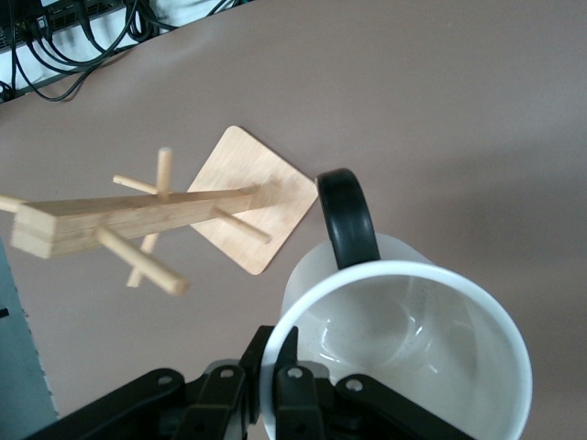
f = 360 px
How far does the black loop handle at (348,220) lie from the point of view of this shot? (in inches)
4.8 inches

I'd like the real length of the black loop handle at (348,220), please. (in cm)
3.6 centimetres

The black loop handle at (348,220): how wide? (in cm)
1.5 centimetres

